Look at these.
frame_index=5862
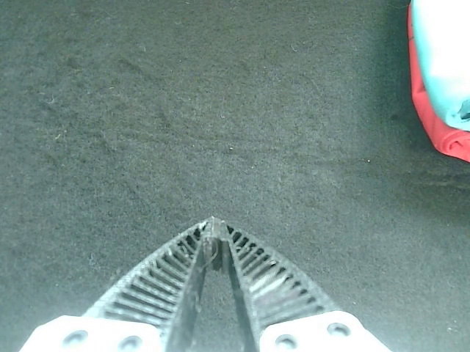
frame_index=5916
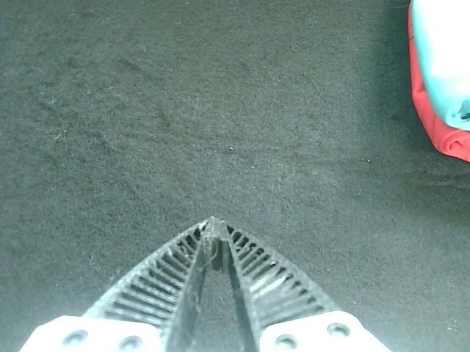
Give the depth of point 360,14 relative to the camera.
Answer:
Around 224 mm.
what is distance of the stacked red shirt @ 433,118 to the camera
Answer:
Around 176 mm.
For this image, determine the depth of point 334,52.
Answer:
Around 211 mm.
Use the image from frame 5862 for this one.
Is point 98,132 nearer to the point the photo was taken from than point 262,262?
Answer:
No.
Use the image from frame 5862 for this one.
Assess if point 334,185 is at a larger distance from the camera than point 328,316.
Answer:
Yes.
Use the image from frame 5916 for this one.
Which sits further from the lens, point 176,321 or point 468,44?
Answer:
Point 468,44.
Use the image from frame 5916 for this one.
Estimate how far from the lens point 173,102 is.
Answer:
Around 197 mm.
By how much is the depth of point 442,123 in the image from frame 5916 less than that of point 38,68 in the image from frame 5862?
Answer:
37 mm.
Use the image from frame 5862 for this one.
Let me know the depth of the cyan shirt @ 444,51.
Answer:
Around 181 mm.
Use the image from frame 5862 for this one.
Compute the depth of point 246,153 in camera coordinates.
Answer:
Around 184 mm.
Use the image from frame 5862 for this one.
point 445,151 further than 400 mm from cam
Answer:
No.
